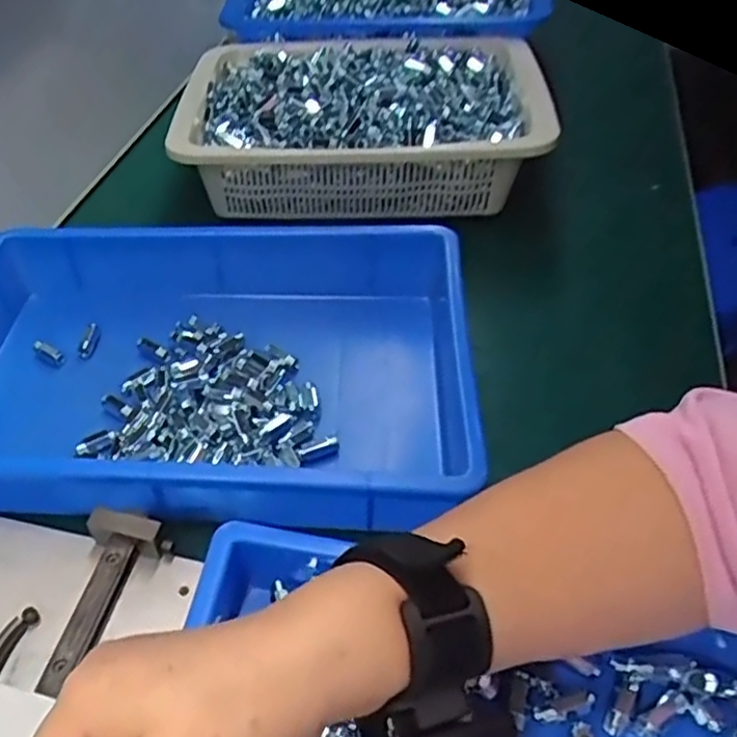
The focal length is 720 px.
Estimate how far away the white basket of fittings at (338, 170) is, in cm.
69.6
